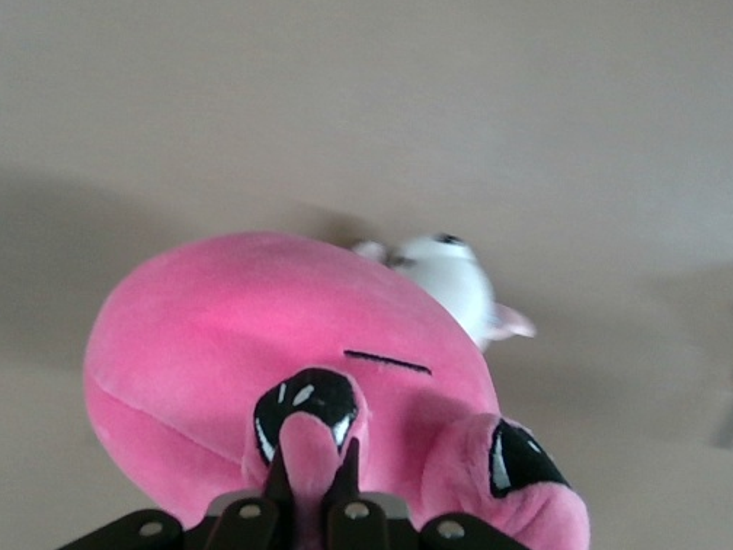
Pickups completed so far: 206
How far is the toy near (246, 344) beyond the spot at pixel (326, 397) as seen from the camera? Measure in centimeters. Return JSON.

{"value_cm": 2.9}

Determine whether the spot at pixel (99, 83) is located at a distance greater than 80 cm from the camera. Return JSON.

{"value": false}

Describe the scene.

A pink plush toy with big black-and-white eyes lies on a plain beige surface, with black gripper fingers around one of its eye parts. Behind it is a white, rounded object with pink parts, partly hidden. Soft shadows fall across the surface.

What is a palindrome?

A palindrome is a word or phrase that reads the same forwards and backwards, such as "level".

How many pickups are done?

206 pickups

I want to know how far the spot at pixel (655, 24) is from the camera. Measure in centimeters. Return JSON.

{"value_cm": 60.2}

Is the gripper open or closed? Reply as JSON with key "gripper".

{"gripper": "closed"}

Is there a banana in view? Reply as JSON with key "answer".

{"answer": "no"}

